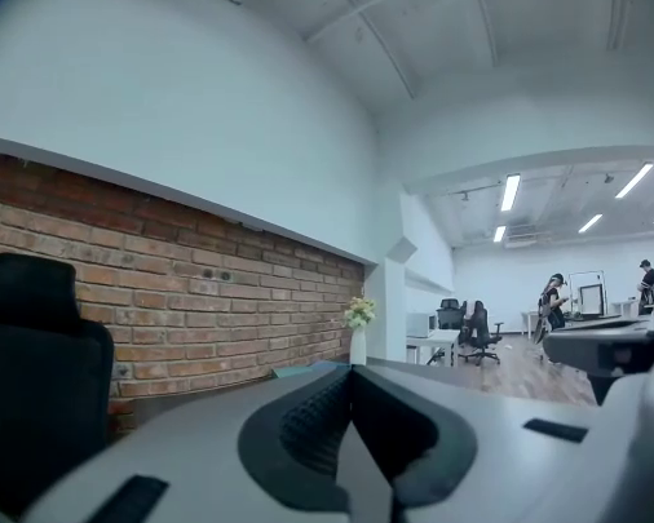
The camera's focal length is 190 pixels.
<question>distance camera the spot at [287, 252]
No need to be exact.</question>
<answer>3 feet</answer>
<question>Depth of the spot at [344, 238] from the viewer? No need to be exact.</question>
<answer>4 feet</answer>
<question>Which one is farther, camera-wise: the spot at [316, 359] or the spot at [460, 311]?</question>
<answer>The spot at [460, 311]</answer>
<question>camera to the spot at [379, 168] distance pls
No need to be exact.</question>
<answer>5 feet</answer>
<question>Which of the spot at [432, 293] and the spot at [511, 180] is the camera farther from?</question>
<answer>The spot at [432, 293]</answer>
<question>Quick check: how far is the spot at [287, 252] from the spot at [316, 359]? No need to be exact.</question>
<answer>2 feet</answer>
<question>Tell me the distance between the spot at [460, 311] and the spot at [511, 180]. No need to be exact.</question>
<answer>8 feet</answer>
